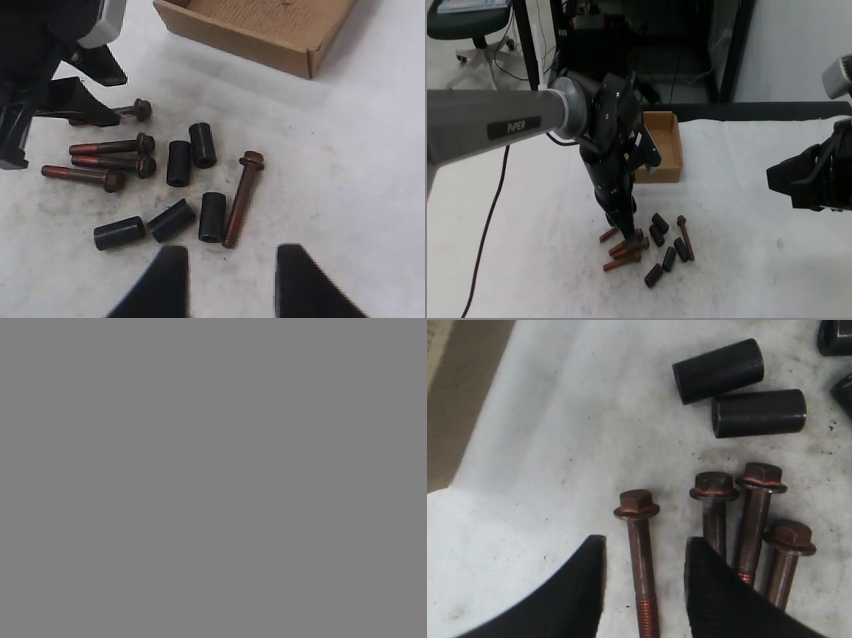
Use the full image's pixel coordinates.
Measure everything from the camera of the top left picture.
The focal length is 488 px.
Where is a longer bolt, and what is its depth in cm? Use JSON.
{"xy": [242, 197], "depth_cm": 36.5}
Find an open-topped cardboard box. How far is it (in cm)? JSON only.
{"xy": [232, 36], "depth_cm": 41.0}
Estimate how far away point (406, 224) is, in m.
0.34
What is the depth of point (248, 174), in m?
0.37
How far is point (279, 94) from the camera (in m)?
0.41
